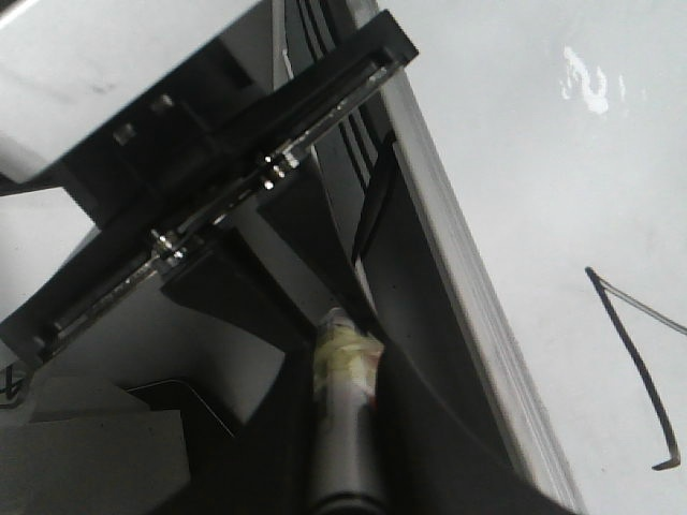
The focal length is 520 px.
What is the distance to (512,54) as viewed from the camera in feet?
0.937

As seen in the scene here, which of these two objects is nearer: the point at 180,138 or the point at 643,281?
the point at 180,138

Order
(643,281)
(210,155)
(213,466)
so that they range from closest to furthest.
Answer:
(213,466) → (210,155) → (643,281)

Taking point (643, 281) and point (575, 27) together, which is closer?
point (643, 281)

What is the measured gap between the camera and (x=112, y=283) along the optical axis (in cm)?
16.3

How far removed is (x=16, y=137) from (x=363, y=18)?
0.312m

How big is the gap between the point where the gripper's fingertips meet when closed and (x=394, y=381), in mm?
24

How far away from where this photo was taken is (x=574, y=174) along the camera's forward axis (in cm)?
25.4

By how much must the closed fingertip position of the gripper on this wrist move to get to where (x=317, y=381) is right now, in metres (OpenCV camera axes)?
(-0.007, -0.005, -0.014)

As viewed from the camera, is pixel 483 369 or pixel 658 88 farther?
pixel 483 369

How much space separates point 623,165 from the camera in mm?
241

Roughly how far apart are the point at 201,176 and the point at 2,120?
0.218ft

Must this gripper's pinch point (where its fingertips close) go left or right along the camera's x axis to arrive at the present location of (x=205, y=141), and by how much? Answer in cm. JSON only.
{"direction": "left", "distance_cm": 3.9}

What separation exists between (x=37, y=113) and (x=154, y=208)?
0.067 meters

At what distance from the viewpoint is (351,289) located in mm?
173

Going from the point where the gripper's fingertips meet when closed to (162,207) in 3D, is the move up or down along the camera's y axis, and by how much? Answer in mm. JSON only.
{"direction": "up", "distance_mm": 43}

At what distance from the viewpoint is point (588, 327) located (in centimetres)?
24.1

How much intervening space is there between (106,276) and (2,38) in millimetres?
99

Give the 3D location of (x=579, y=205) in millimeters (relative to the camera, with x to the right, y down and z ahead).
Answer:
(110, -19, 251)

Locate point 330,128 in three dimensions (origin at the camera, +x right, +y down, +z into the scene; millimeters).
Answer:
(-5, -36, 159)

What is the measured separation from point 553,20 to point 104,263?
0.802 feet

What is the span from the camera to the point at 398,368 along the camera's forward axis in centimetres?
10.1

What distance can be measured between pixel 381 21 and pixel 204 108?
6.3 centimetres

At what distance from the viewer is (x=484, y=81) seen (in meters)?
0.295

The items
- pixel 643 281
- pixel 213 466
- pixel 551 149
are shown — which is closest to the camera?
pixel 213 466

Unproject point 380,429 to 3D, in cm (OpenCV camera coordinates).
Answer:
(0.6, 3.2, 9.3)

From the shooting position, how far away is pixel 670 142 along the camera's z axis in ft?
0.753
